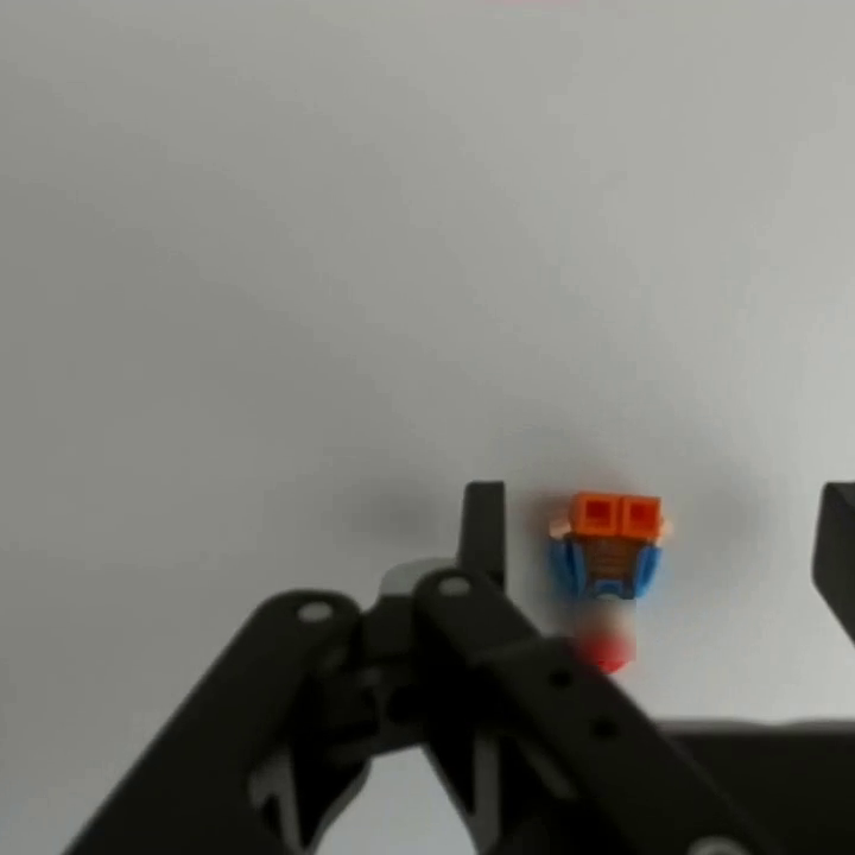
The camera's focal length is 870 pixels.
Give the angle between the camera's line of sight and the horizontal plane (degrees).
86°.
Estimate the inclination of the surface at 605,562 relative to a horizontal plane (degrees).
7°.
